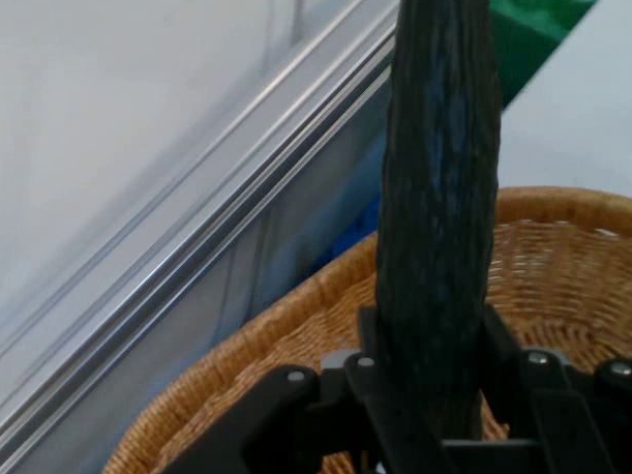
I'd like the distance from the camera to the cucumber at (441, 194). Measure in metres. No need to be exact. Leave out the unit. 0.15
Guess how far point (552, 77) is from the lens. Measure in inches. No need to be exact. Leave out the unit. 18
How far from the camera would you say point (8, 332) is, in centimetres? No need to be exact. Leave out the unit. 45
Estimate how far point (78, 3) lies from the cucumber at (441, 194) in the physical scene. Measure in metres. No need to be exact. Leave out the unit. 0.30
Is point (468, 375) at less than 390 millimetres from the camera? yes
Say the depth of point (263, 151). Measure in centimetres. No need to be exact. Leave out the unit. 48
